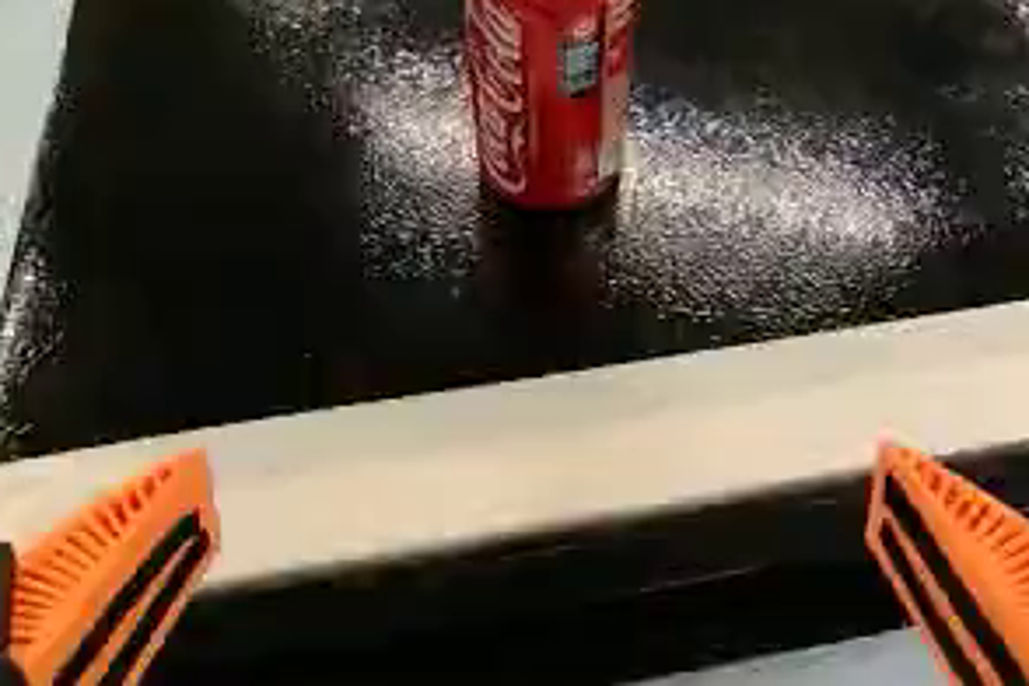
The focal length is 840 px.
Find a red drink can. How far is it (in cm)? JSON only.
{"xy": [554, 43], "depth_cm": 26.2}
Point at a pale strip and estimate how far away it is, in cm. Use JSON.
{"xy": [677, 428], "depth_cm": 26.9}
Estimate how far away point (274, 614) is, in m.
0.241
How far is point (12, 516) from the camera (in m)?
0.250
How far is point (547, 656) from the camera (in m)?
0.251
